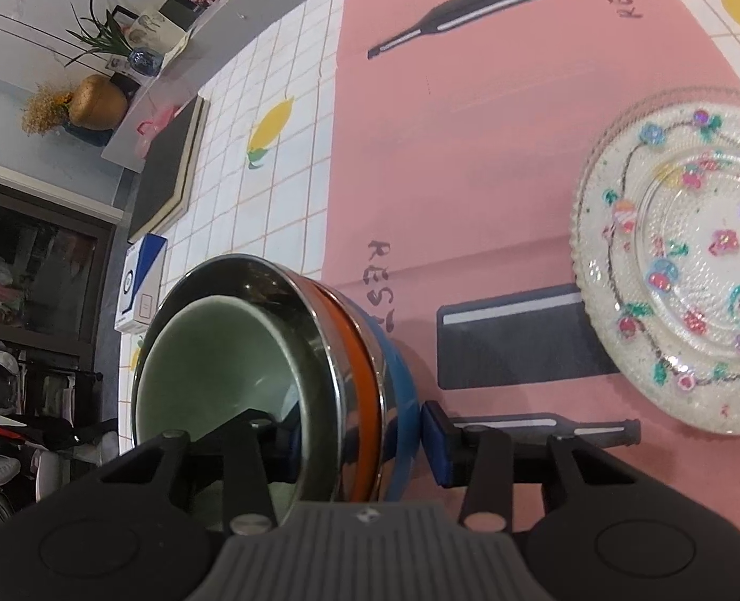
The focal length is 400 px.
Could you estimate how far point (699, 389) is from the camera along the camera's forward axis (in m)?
0.106

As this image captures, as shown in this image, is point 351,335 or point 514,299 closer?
point 351,335

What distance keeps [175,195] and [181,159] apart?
5.9cm

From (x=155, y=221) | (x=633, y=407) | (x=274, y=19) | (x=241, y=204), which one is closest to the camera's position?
(x=633, y=407)

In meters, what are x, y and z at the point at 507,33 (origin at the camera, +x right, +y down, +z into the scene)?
(0.096, -0.188, 0.222)

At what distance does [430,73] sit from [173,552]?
11.88 inches

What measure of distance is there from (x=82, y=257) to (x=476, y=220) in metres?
2.815

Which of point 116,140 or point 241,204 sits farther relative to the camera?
point 116,140

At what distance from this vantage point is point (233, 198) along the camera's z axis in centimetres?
37.6

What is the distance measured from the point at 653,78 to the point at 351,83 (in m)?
0.239

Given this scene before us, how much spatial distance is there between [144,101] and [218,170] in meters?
1.683

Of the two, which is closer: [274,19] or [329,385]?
[329,385]

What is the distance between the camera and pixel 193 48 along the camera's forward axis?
1327 mm

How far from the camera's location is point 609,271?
14.1cm

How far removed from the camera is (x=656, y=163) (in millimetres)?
136

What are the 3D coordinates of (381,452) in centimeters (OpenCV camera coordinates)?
(0.3, 4.5, 11.3)

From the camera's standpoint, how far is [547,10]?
205mm

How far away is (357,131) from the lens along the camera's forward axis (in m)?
0.286

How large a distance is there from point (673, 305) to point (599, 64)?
15.3 centimetres

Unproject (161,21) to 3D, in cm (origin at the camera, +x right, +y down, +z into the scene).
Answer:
(-94.6, -129.3, 130.7)

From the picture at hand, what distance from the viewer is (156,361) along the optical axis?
5.72 inches

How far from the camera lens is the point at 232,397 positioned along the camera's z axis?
0.159 metres

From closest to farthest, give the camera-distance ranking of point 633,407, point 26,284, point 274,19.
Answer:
point 633,407 < point 274,19 < point 26,284
